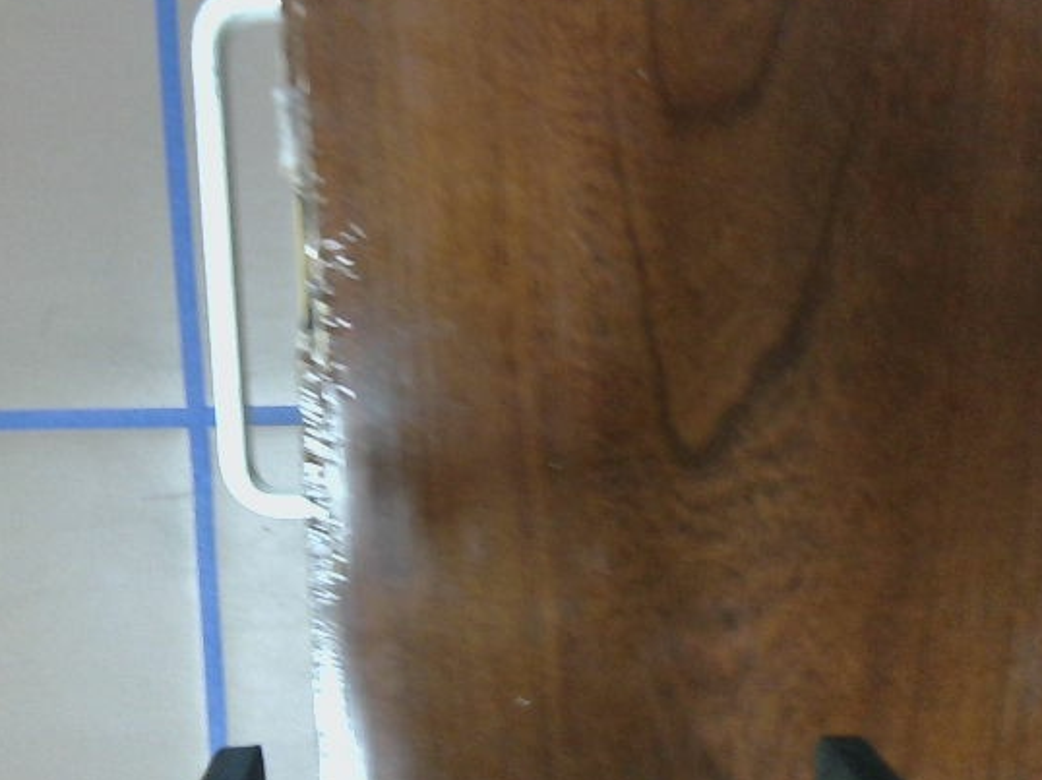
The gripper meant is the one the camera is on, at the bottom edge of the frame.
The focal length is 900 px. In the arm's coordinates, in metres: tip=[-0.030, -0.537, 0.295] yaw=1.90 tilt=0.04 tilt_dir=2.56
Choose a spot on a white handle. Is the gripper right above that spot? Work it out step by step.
White handle: pixel (241, 0)
Going straight down, the gripper lands at: (502, 615)
Gap right in the image ~ -0.074 m
Gap up in the image ~ 0.184 m
Image right, in the arm's axes = (cos(yaw), sin(yaw)) = (cos(1.90), sin(1.90)) = (-0.323, 0.946)
Image up, in the arm's axes = (-sin(yaw), cos(yaw)) = (-0.946, -0.323)
Move = gap right * image right + gap up * image up = -0.074 * (-0.323, 0.946) + 0.184 * (-0.946, -0.323) = (-0.150, -0.129) m
New position = tip + move = (-0.030, -0.537) + (-0.150, -0.129) = (-0.180, -0.666) m
Distance to move = sqrt((-0.150)**2 + (-0.129)**2) = 0.198 m
Lined up (within 0.02 m)? 0.198 >= 0.02, so no
